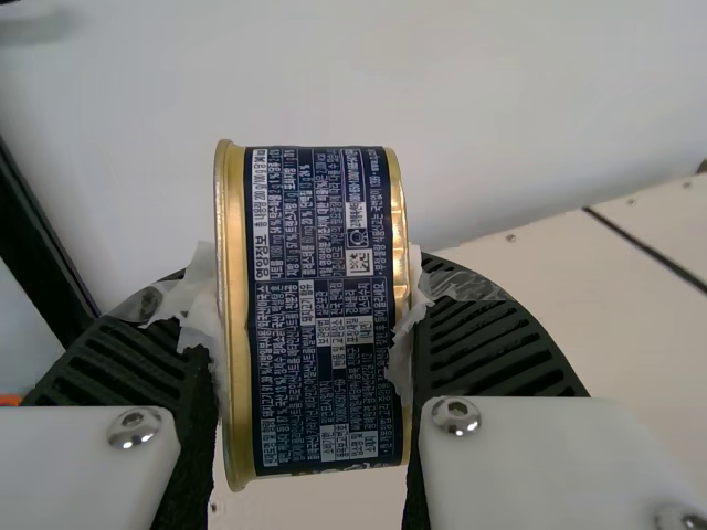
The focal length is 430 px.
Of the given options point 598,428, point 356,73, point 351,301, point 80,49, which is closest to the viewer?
point 598,428

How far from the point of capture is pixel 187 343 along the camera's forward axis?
3.67 inches

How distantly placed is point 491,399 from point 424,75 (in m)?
0.50

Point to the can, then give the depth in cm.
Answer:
[322, 309], 10.2 cm

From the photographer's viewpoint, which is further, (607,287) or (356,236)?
(607,287)

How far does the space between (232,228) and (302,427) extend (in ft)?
0.16

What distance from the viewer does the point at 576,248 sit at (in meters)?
0.66

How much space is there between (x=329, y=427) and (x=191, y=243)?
18.34 inches

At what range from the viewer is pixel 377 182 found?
0.344 feet

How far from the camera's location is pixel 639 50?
0.57 meters

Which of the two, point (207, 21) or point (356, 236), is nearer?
point (356, 236)

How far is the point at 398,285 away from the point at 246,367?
0.132 feet

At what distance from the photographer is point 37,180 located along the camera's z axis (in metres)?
0.42

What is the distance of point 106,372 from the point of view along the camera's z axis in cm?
8.3

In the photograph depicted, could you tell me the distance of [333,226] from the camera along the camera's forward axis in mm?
103

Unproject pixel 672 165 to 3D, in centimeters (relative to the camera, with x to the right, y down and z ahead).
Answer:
(57.1, -16.7, 76.4)

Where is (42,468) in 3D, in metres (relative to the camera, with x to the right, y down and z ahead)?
(-0.044, 0.030, 0.060)

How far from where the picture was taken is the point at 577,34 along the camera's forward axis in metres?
0.52
